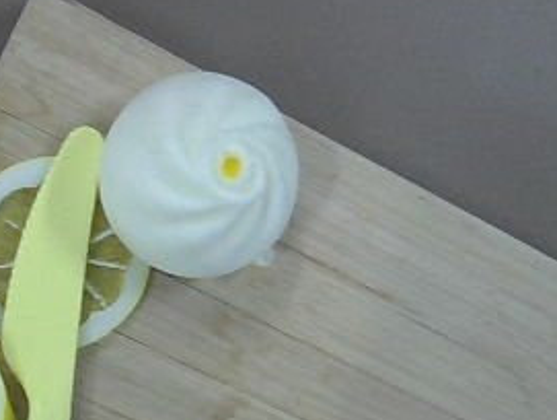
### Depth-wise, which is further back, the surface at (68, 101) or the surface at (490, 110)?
the surface at (490, 110)

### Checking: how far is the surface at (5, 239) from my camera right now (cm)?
approximately 27.4 cm

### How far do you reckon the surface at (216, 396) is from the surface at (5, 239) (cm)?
approximately 8.3 cm

